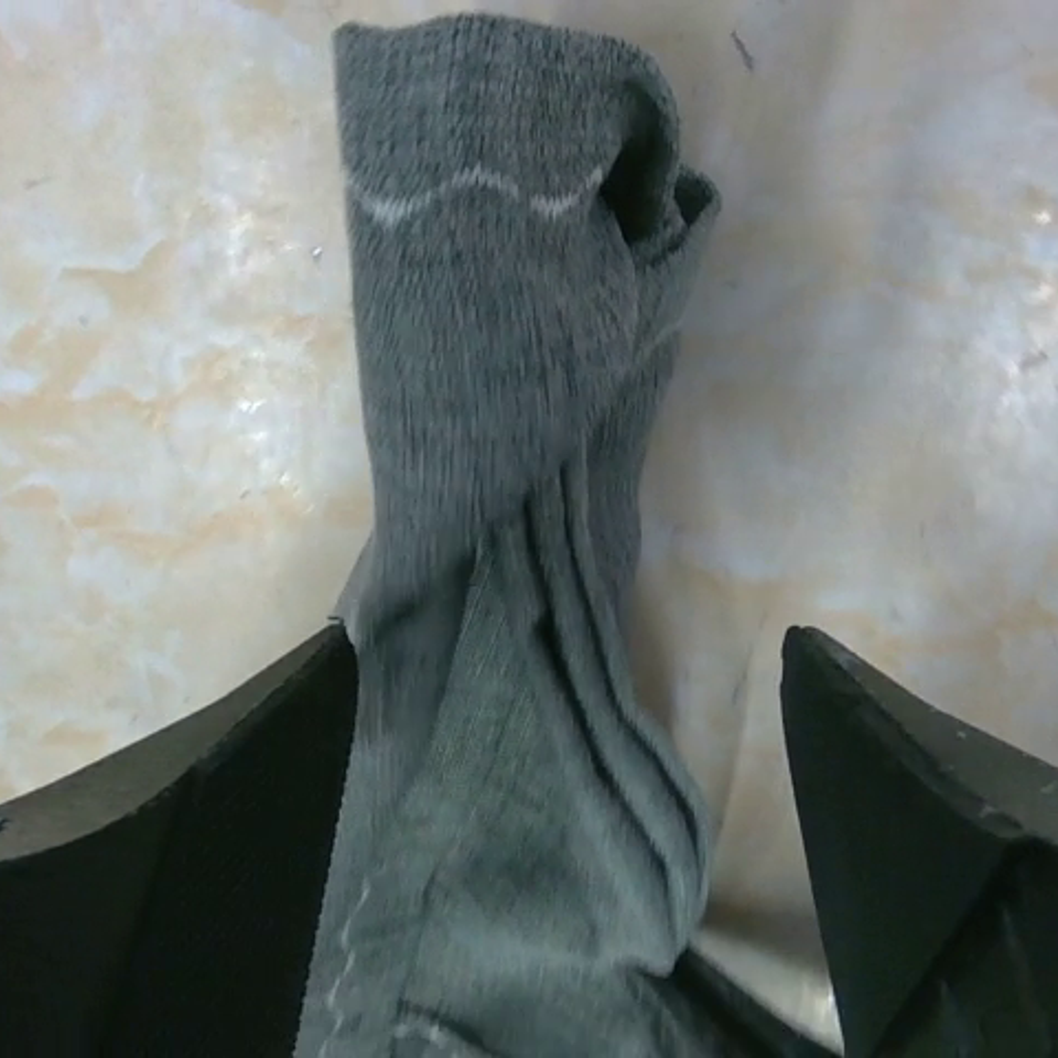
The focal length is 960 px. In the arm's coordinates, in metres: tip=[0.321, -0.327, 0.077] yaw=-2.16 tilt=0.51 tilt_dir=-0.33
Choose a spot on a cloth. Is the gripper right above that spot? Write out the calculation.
Cloth: at (516, 882)
Going straight down, the gripper lands at: (601, 540)
Offset right in the picture ≈ -0.018 m
Offset up in the picture ≈ -0.090 m
Picture right, in the arm's axes = (cos(yaw), sin(yaw)) = (cos(-2.16), sin(-2.16)) = (-0.556, -0.831)
Picture up, in the arm's axes = (-sin(yaw), cos(yaw)) = (0.831, -0.556)
Move = offset right × picture right + offset up × picture up = -0.018 × (-0.556, -0.831) + (-0.090) × (0.831, -0.556) = (-0.065, 0.065) m
Goal = tip + move = (0.321, -0.327) + (-0.065, 0.065) = (0.256, -0.262) m
Distance to move = √((-0.065)² + 0.065²) = 0.092 m
Lined up (within 0.02 m)? 0.092 ≥ 0.02, so no
